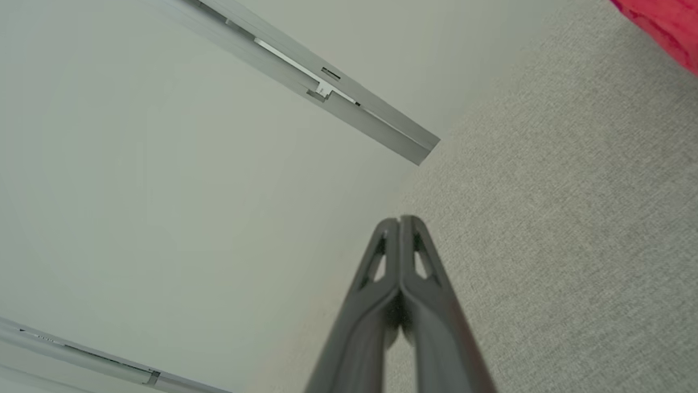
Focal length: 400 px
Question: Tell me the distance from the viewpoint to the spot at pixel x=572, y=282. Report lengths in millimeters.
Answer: 196 mm.

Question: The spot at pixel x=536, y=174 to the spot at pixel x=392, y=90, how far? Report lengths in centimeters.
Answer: 50.4 cm.

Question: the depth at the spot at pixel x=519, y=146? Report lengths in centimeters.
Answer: 29.0 cm.

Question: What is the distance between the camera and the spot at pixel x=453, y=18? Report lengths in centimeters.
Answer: 64.9 cm.

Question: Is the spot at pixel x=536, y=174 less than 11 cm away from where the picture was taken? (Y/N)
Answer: N.

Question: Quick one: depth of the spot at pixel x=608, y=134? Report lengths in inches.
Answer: 8.6 in.

